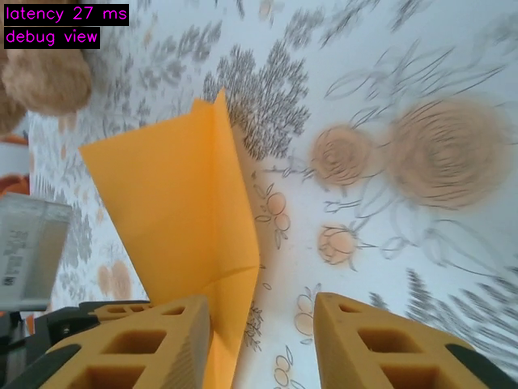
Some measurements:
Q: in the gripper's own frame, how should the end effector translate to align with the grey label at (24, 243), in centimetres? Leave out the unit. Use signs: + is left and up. (+8.9, +0.2)
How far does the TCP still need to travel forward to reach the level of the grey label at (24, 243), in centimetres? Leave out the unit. 3.0
